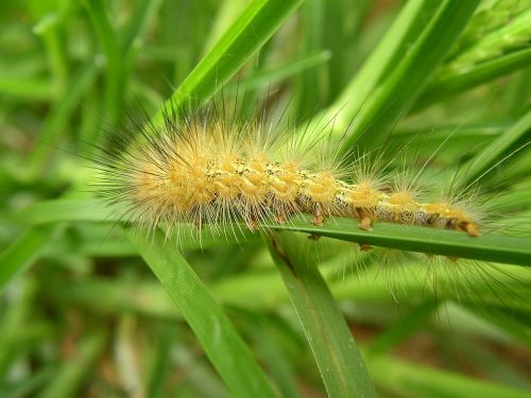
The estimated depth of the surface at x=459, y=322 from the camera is 12 cm.
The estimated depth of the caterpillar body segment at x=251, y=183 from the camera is 9 cm.
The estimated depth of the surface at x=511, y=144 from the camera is 8 cm.
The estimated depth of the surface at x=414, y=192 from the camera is 8 cm.
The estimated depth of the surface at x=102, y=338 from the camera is 13 cm.
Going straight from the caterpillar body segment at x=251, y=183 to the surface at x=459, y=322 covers 5 cm.
